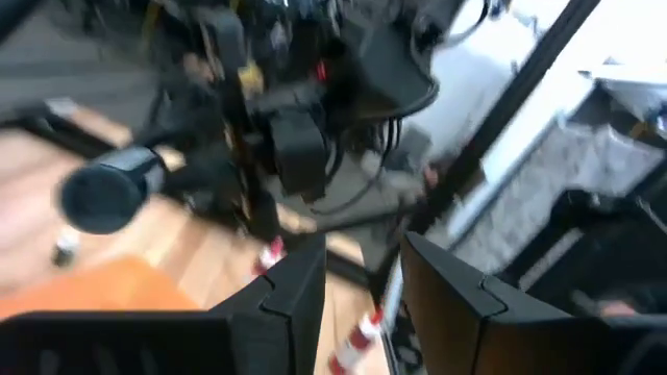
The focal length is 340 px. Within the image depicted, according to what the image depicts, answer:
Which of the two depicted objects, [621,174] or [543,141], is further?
[543,141]

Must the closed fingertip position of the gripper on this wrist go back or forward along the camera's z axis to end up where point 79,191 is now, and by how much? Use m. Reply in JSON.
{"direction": "forward", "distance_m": 0.049}

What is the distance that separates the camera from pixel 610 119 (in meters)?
3.125

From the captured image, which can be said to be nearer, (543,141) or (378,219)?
(378,219)

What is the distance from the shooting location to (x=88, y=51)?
3.178 metres

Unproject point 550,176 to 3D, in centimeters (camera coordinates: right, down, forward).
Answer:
(176.8, -11.8, 275.5)

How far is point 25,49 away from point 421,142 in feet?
12.869

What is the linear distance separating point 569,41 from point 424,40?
447 mm

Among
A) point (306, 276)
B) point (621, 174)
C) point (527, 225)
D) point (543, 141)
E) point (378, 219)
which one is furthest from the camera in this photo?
point (543, 141)

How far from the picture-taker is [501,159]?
142.36 inches

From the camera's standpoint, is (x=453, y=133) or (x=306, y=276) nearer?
(x=306, y=276)

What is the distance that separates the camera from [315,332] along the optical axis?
0.085 metres

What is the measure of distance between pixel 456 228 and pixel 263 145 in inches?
142.63

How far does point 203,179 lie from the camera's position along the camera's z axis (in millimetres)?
260

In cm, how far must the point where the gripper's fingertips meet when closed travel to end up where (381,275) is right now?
66.6

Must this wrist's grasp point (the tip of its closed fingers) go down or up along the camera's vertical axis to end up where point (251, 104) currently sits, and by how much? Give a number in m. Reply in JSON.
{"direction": "up", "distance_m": 0.082}

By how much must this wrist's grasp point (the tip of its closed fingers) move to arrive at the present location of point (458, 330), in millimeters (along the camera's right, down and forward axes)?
(14, 9, -43)

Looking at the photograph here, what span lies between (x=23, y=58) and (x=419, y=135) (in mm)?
3850

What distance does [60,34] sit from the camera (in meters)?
3.229

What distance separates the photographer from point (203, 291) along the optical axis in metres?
0.495

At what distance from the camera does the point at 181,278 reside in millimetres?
494

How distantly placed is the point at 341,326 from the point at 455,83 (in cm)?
454.5

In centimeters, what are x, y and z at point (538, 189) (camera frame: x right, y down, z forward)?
(169.7, -1.6, 281.0)

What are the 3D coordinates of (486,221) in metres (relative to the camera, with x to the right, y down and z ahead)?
(1.454, 0.294, 3.254)

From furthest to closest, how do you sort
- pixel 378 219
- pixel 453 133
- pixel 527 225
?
1. pixel 453 133
2. pixel 527 225
3. pixel 378 219

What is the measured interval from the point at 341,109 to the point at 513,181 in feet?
10.885

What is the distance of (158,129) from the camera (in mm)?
236
